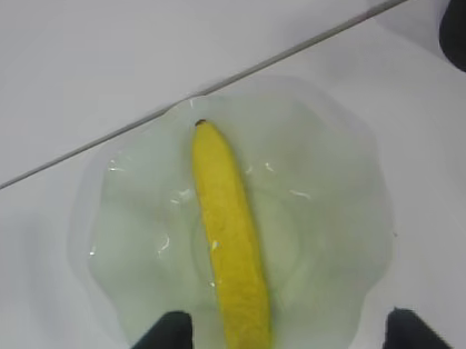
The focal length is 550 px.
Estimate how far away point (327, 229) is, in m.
0.438
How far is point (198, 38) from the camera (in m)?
0.501
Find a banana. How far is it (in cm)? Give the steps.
Pixel: (240, 286)
Endpoints: (211, 248), (256, 239)
Size in the image = √((256 − 211)² + (248 − 239)²) = 46 px
Actual size ≈ 3.5 cm
Depth = focal length × actual size / size in the image = 550 × 3.5 / 46 = 41.8 cm
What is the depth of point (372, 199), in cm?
40.7
